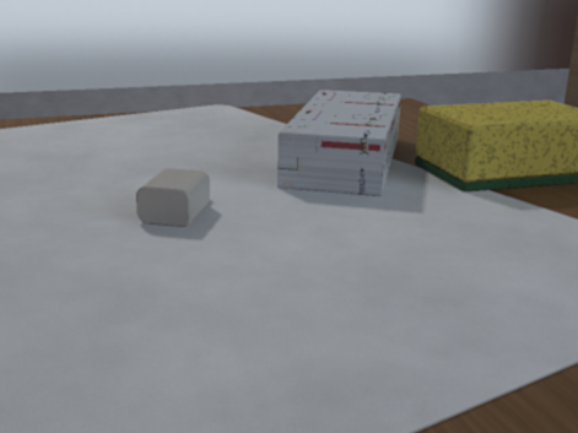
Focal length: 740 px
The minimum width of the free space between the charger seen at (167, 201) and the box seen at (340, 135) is 0.05 metres.
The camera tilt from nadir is 70 deg.
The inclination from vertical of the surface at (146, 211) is 0 deg.
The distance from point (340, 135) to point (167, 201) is 0.12 metres.
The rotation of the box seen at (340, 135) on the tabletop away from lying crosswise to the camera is 79 deg.
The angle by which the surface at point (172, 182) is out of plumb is 90 deg.
